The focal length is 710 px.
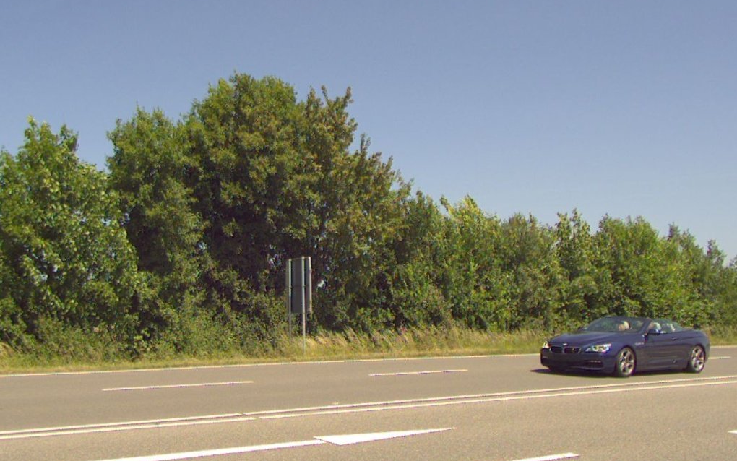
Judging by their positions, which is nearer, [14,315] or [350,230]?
[14,315]

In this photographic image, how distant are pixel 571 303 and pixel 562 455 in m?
26.9

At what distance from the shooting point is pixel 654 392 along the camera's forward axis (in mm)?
12893

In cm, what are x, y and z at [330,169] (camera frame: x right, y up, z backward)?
(-131, 193, -2397)

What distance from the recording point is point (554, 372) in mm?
16034

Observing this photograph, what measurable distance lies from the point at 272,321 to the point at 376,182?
20.6 ft

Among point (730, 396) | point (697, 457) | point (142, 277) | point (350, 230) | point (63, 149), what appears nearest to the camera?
point (697, 457)

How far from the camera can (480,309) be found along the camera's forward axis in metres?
29.8

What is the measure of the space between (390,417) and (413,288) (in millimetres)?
18723

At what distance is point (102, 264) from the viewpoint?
20576 mm

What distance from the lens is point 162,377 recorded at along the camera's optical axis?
43.0 ft

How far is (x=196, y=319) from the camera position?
2240cm

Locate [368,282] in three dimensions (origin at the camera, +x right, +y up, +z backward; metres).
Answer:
(-0.05, -2.03, -29.09)

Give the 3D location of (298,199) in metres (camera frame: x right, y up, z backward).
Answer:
(-2.37, 1.02, -23.91)

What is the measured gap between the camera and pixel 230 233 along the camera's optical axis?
2330 centimetres

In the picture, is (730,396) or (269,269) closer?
(730,396)

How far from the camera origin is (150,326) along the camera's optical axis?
2222 cm

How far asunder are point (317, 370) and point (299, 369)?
41cm

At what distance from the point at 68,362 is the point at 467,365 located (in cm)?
951

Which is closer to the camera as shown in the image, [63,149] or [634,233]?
[63,149]

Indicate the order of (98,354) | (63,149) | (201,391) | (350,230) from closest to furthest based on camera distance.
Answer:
1. (201,391)
2. (98,354)
3. (63,149)
4. (350,230)

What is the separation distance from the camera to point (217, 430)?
7.91 m

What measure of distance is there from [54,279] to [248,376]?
10.4 meters
